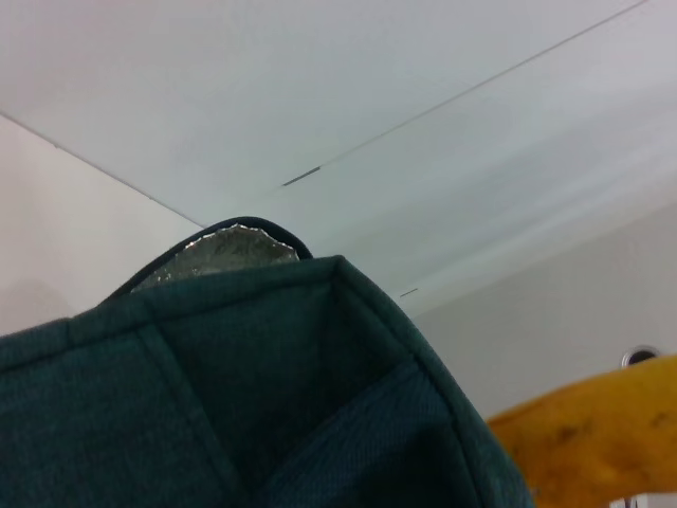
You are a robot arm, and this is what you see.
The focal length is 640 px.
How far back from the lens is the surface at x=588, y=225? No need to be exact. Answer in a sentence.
It's about 1322 millimetres away.
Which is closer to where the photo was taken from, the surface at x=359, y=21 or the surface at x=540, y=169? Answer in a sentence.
Pretty sure it's the surface at x=359, y=21.
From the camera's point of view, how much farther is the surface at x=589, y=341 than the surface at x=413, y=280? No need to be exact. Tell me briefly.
By about 234 millimetres.
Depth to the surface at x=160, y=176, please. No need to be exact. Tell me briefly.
Maybe 577 millimetres.
